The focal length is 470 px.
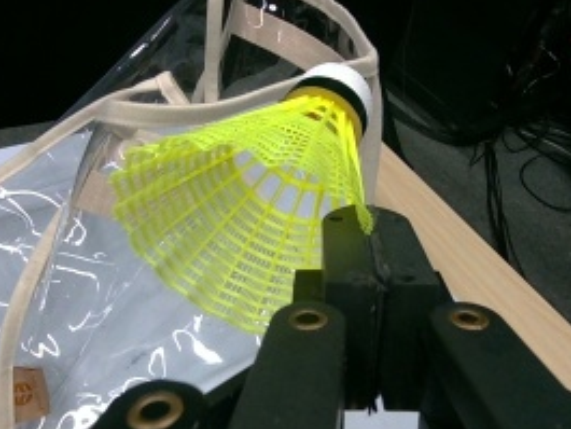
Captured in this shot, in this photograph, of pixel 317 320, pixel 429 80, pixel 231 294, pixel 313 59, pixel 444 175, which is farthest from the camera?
pixel 429 80

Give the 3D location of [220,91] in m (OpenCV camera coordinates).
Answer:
(-0.052, -0.101, 0.392)

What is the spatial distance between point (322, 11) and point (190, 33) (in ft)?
0.333

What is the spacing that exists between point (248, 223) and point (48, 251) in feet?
0.570

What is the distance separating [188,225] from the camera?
161 millimetres

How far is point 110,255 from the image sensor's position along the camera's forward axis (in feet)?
1.234

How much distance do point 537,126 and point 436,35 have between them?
1.900ft

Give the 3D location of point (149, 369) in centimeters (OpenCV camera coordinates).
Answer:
(-9.1, 10.5, 32.4)

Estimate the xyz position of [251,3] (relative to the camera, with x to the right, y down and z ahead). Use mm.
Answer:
(-26, -162, 363)

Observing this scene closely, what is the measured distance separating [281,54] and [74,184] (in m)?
0.183

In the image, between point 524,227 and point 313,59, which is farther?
point 524,227

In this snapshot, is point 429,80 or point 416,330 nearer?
point 416,330

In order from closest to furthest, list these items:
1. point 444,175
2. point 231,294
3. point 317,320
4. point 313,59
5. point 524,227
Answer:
point 317,320, point 231,294, point 313,59, point 524,227, point 444,175

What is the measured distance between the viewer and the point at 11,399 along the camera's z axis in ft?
0.899

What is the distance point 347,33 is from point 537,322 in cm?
30.9

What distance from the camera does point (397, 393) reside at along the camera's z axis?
81 mm

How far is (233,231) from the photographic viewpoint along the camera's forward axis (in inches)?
6.47

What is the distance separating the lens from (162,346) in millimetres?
337

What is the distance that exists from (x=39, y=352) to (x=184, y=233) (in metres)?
0.228

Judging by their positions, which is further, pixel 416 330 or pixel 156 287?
pixel 156 287

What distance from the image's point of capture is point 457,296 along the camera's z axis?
0.419 meters

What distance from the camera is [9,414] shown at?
27.2 centimetres

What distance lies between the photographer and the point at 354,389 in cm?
8.1
